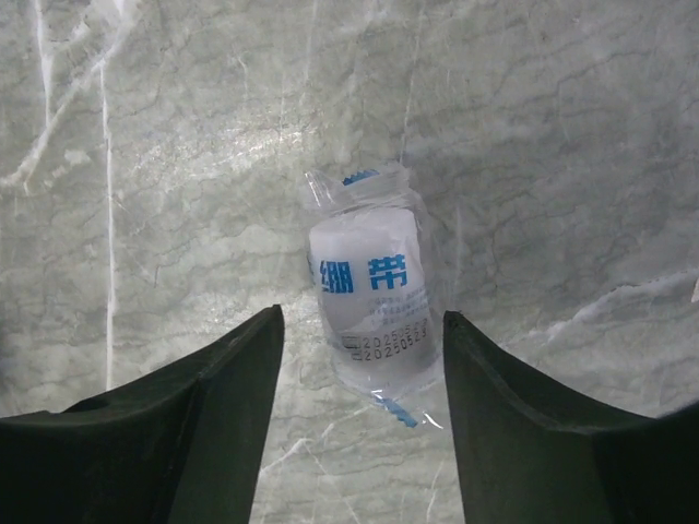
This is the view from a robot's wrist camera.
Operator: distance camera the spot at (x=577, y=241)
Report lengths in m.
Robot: 0.148 metres
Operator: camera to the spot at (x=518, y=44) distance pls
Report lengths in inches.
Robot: 5.2 inches
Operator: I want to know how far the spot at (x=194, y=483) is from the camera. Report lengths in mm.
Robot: 82 millimetres
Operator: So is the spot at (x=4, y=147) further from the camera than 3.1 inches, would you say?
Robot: yes
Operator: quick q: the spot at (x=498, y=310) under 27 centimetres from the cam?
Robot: yes
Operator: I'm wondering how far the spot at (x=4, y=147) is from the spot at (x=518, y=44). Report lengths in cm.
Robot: 17.4 centimetres
